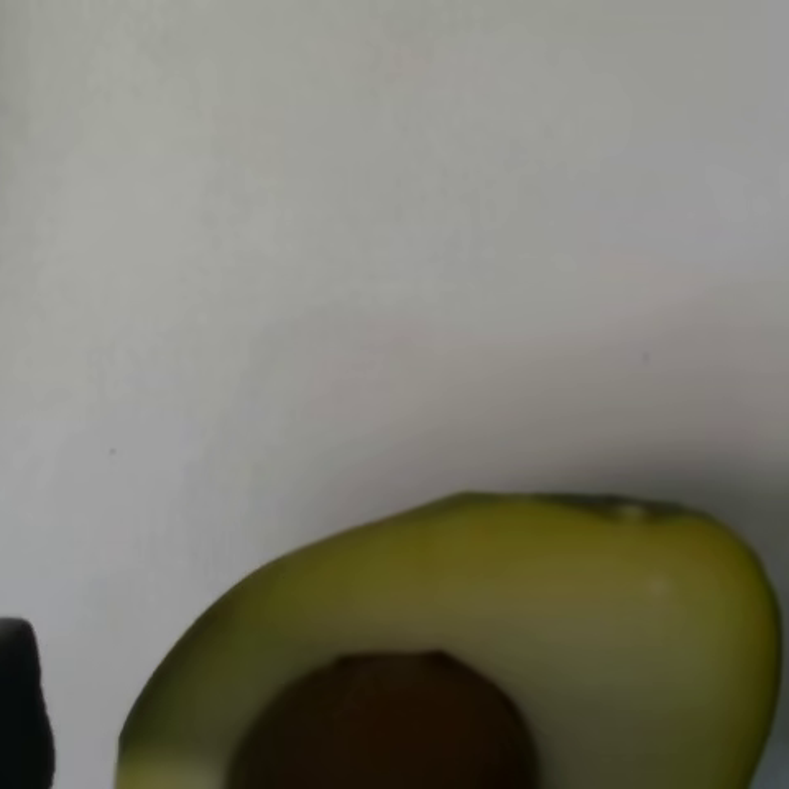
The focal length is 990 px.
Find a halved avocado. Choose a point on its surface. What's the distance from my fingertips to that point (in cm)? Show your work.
Where the fingertips would meet: at (424, 655), depth ≈ 12.0 cm
Halved avocado: at (475, 640), depth ≈ 11.1 cm
Ahead = object depth − fingertip depth = 11.1 − 12.0 = -0.9 cm
Right of the fingertips ≈ 0.5 cm
Down from the fingertips ≈ -0.4 cm
Distance = √(ahead² + right² + down²) = √((-0.9)² + 0.5² + (-0.4)²) = 1.1 cm
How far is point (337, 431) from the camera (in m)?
0.143
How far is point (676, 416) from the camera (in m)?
0.135
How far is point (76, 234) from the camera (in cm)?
14.1
